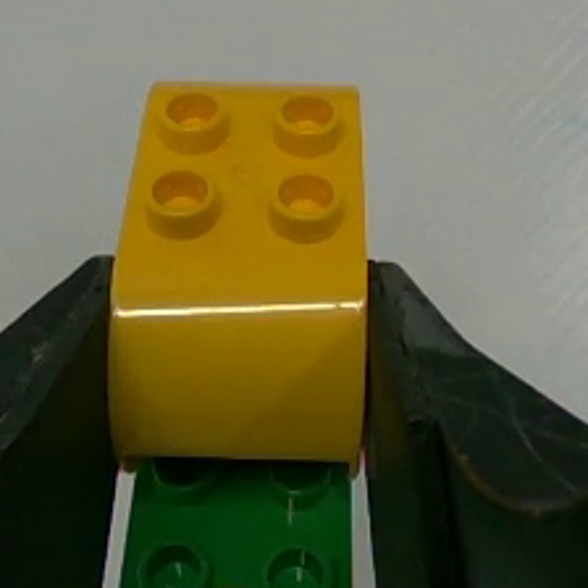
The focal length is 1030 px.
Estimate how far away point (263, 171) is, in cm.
13.9
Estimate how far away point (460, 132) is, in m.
0.297
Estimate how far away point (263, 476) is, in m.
0.140
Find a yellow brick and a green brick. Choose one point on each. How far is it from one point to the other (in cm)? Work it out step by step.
Yellow brick: pixel (240, 237), depth ≈ 13.1 cm
Green brick: pixel (234, 578), depth ≈ 13.4 cm
Offset across the image ≈ 4.5 cm
Depth offset = 13.4 - 13.1 = 0.3 cm
Total distance = √(offset across the image² + depth offset²) = √(4.5² + 0.3²) = 4.5 cm
